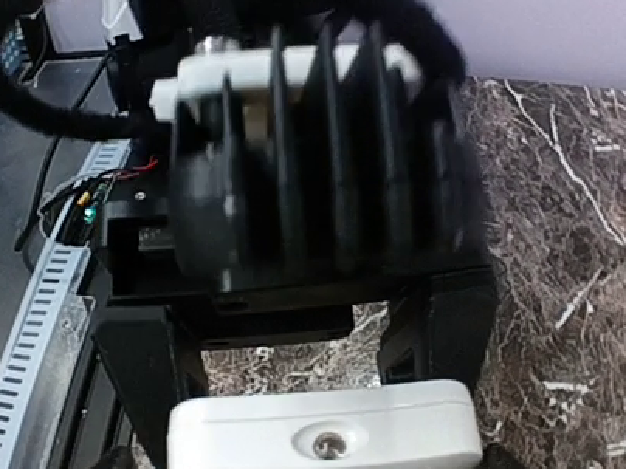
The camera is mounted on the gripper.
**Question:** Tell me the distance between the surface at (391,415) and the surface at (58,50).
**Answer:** The vector from the surface at (391,415) to the surface at (58,50) has a length of 77.3 centimetres.

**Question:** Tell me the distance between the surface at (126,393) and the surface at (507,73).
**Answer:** The vector from the surface at (126,393) to the surface at (507,73) has a length of 70.3 centimetres.

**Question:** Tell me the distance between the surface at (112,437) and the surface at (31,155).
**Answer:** The vector from the surface at (112,437) to the surface at (31,155) has a length of 34.8 centimetres.

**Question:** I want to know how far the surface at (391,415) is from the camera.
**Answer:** The estimated depth of the surface at (391,415) from the camera is 8.5 centimetres.

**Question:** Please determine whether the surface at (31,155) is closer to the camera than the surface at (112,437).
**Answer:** no

